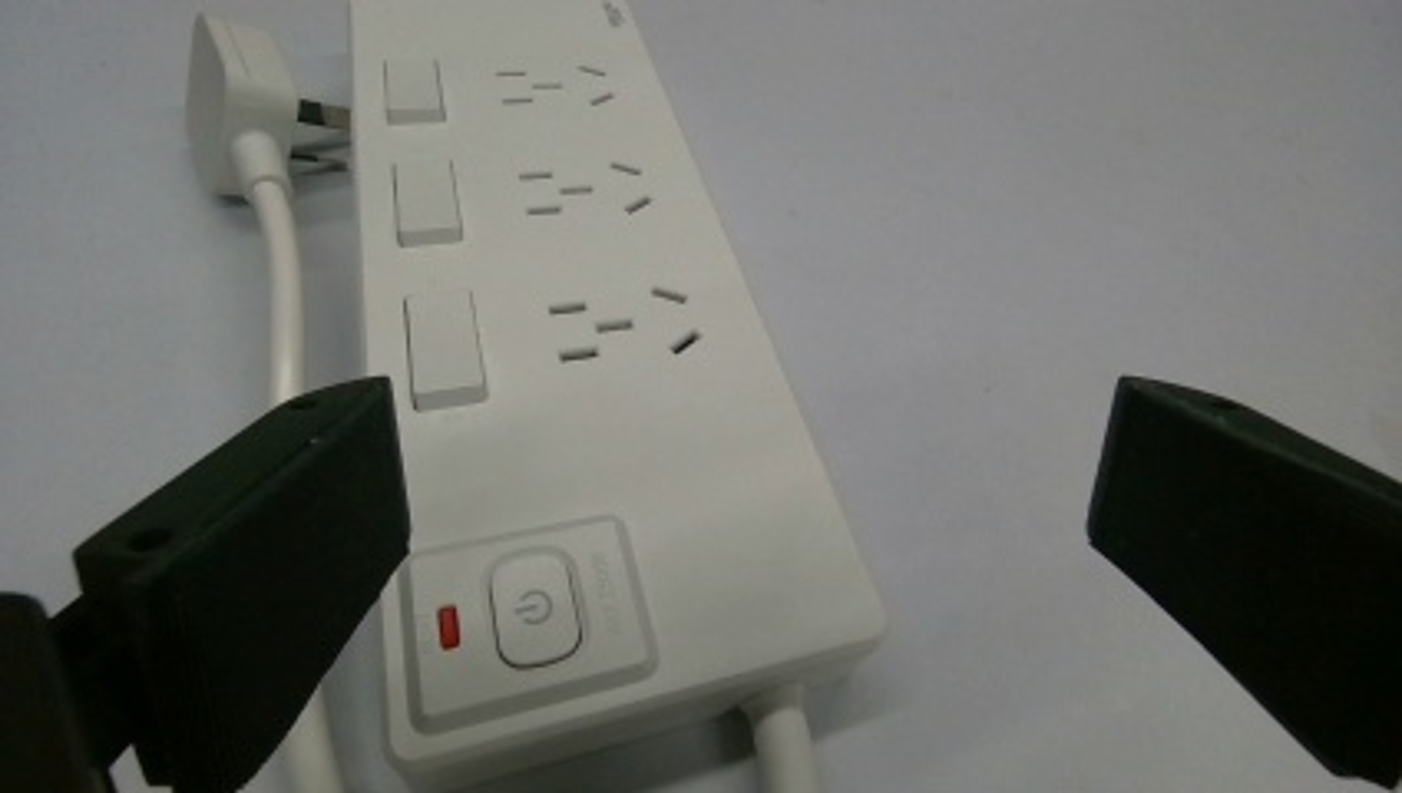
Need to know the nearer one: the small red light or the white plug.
The small red light is closest.
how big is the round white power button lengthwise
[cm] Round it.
About 2 cm, I think.
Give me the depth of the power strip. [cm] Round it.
15 cm from the camera.
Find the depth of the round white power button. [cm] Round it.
12 cm or so.
